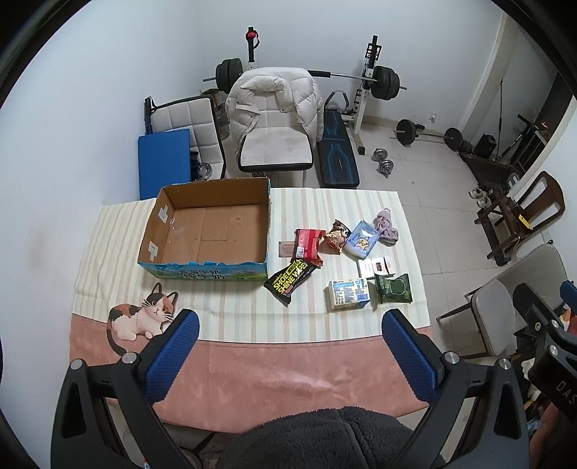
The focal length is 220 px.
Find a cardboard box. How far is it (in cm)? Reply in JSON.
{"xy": [205, 228], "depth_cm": 64.6}
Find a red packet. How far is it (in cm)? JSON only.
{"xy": [307, 240], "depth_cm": 62.6}
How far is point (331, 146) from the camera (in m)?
1.621
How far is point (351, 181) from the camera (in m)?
1.547
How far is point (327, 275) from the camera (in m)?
0.601
